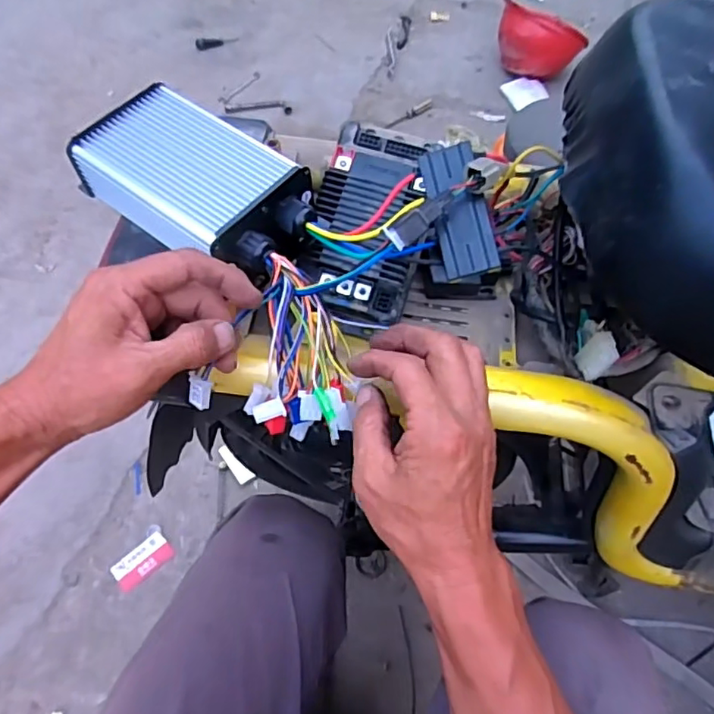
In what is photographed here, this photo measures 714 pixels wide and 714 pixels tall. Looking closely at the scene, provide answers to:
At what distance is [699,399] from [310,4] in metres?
1.661

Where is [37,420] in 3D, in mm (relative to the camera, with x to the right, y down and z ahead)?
(-172, 34, 305)

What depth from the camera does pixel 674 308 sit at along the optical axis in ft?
0.951

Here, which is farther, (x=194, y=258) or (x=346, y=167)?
(x=346, y=167)

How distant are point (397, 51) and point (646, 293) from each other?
1.469 metres

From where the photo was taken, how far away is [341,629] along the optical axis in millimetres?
520

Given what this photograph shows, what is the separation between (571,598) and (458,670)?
0.618 metres

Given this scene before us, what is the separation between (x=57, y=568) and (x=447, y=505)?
800 millimetres

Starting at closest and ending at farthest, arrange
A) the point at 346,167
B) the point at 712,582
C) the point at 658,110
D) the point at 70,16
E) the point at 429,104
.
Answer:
the point at 658,110 → the point at 346,167 → the point at 712,582 → the point at 429,104 → the point at 70,16

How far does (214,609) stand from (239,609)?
0.020 m

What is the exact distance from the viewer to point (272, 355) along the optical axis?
365mm

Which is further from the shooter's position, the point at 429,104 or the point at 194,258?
the point at 429,104

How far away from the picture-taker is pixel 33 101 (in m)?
1.415

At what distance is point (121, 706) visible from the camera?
0.432 meters

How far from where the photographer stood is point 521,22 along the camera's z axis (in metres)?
1.372

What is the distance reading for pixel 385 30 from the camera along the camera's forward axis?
1.584m

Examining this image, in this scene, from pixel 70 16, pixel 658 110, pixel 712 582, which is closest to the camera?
pixel 658 110

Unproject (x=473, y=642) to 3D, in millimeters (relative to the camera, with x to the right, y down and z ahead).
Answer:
(63, 155, 306)

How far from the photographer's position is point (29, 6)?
5.380 feet

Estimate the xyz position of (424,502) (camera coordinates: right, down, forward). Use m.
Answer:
(0.037, 0.080, 0.313)

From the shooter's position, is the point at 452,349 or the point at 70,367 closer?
the point at 70,367

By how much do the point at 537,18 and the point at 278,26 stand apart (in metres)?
0.701

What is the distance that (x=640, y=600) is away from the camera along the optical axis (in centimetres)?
82.7
